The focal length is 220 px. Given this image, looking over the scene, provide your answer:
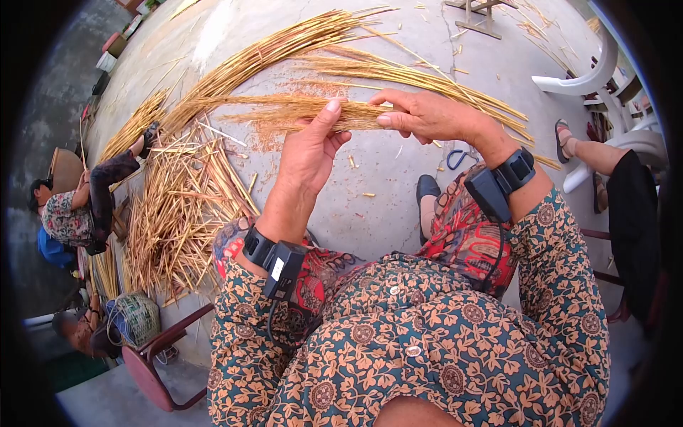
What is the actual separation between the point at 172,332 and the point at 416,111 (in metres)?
1.065

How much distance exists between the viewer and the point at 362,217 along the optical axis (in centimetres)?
70.8

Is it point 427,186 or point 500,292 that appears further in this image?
point 427,186

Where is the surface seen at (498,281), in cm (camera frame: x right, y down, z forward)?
(26.3, 10.0, 28.7)

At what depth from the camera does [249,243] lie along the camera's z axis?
247 mm

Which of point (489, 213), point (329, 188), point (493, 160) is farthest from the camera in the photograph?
point (329, 188)

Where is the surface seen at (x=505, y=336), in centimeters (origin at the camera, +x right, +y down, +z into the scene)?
(15.7, 10.9, 14.4)

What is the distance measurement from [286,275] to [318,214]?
511mm

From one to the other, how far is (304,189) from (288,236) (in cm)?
6.0

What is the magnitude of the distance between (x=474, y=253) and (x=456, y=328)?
0.161 metres

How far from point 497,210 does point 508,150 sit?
7.1 centimetres

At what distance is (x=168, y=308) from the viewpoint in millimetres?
810

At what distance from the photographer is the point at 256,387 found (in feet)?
0.551

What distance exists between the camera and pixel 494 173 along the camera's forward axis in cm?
20.5

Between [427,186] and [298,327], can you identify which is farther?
[427,186]

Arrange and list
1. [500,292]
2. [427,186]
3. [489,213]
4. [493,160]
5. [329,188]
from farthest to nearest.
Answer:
[329,188] → [427,186] → [500,292] → [489,213] → [493,160]

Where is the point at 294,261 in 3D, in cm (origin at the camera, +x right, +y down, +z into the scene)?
(-4.8, 4.1, 22.1)

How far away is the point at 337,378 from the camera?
0.171 m

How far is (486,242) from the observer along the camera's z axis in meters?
0.278

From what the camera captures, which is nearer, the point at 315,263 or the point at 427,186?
the point at 315,263

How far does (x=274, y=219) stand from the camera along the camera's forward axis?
245 millimetres

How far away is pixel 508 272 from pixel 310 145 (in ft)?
1.174

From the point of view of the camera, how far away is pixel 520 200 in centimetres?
19.7
